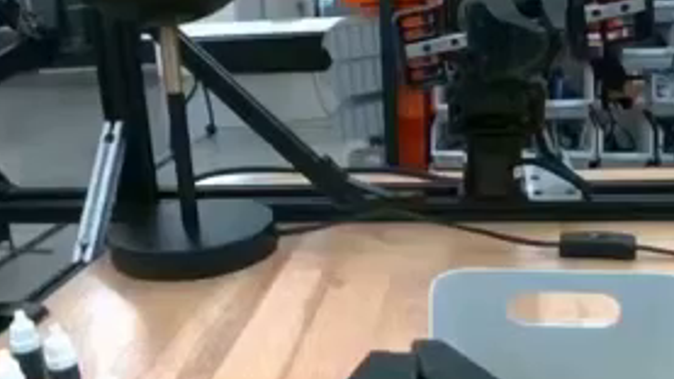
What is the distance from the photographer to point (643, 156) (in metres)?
2.146

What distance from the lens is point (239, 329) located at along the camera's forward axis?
55.9cm

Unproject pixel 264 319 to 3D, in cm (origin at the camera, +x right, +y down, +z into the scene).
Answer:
(-5.4, 9.6, 57.4)

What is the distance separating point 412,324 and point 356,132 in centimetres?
232.8

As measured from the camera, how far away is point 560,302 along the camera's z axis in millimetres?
565

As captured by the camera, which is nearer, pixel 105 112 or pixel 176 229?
pixel 176 229

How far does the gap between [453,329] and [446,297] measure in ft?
0.065

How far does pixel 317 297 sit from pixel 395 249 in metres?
0.119

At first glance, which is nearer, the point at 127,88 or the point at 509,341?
the point at 509,341

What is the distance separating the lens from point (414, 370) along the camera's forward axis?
0.306 ft

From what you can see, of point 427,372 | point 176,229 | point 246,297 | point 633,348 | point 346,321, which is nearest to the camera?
point 427,372

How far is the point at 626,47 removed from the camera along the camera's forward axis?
208.1cm

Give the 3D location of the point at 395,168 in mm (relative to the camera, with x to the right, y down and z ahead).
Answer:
(70, -24, 960)

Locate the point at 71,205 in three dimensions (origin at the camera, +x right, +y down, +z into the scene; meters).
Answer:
(-0.282, 0.017, 0.836)

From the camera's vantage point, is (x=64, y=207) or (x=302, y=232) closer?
(x=302, y=232)

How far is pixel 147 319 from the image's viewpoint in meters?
0.588

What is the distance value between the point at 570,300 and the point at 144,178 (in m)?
0.432

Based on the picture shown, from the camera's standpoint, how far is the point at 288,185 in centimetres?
82.1

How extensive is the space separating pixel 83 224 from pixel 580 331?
1.593 ft

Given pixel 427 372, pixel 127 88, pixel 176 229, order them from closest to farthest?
pixel 427 372, pixel 176 229, pixel 127 88

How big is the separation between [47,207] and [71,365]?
16.06 inches

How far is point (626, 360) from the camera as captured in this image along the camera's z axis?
41.3 centimetres

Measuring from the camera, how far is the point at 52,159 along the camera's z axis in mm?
3942
